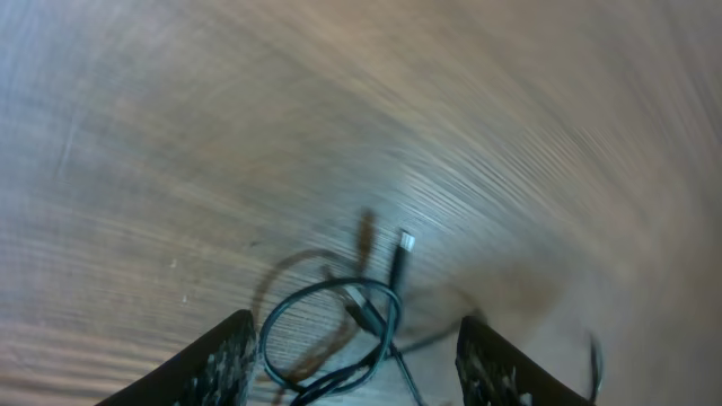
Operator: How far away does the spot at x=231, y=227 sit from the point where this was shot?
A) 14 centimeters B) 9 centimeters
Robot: A)
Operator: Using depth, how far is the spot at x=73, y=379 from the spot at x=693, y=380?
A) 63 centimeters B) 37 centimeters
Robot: A)
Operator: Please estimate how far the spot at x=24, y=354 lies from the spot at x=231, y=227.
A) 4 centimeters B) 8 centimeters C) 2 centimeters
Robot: B)
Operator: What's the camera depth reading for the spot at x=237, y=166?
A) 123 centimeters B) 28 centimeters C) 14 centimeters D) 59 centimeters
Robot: C)
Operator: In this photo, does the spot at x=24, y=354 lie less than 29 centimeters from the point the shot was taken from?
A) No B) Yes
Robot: B)
